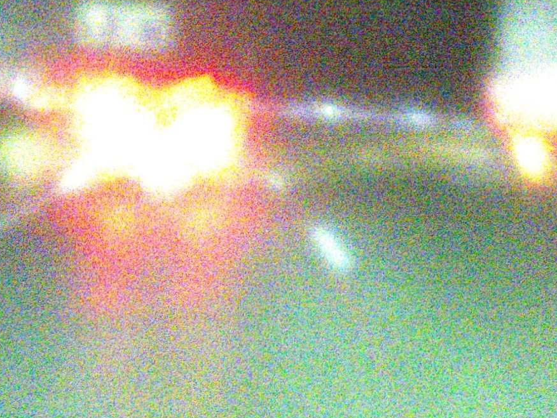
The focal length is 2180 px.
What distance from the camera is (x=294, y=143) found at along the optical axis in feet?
105

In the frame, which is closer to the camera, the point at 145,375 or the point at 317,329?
the point at 145,375

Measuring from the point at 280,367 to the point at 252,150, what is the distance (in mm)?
19506

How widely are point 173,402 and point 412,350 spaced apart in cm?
278

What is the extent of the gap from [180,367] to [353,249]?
426 inches

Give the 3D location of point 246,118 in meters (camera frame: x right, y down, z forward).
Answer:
(-0.47, -1.32, 31.97)

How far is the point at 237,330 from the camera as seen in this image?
1454cm

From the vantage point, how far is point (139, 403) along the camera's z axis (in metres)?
11.2

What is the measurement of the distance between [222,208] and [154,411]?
21.0m

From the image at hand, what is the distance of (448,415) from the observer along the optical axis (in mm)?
10542

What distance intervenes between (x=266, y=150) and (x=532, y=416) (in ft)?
71.2

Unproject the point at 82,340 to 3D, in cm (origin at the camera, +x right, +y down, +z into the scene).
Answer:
(-126, 84, 1411)

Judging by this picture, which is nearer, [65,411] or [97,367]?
[65,411]

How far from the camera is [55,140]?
3175 centimetres

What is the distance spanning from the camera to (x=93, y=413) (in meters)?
10.6

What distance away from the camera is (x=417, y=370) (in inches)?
495

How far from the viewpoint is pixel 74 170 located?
104 ft

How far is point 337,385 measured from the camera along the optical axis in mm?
11783

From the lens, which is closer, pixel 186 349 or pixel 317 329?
pixel 186 349

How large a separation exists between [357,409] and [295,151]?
21260 mm

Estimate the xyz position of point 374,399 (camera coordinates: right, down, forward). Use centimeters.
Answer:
(49, 98, 1126)

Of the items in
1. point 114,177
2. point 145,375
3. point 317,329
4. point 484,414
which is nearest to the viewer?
point 484,414

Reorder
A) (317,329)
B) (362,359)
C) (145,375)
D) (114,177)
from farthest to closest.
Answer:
(114,177) > (317,329) > (362,359) > (145,375)
